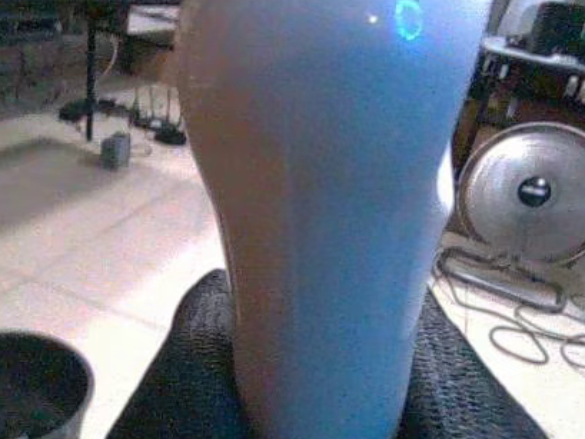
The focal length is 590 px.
Please give distance of point (216, 329) from point (189, 399). I need it in cm. No need to be exact. -> 1 centimetre
For the log: distance between point (421, 341) and point (449, 413)? I need it in cm. No need to be exact. -> 1 centimetre
Estimate the camera's range to point (245, 336). I need it in cm. No need to be exact. -> 6 centimetres
What's the camera depth reading for point (449, 413)? I need it in cm. No need to be exact. -> 6 centimetres
What's the distance to point (249, 425) from the camera position? I need it in cm. No need to be exact. -> 6 centimetres
